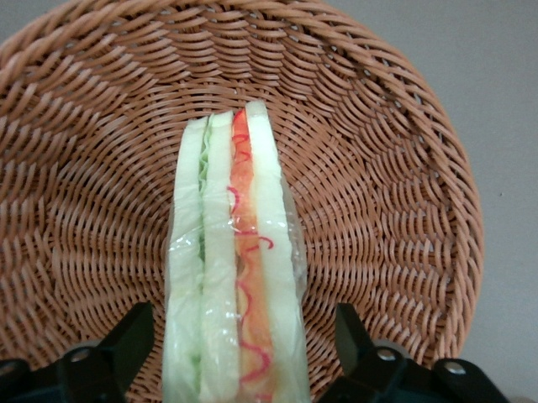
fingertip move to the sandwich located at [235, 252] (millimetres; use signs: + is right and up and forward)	-2, 41, -32
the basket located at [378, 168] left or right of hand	right
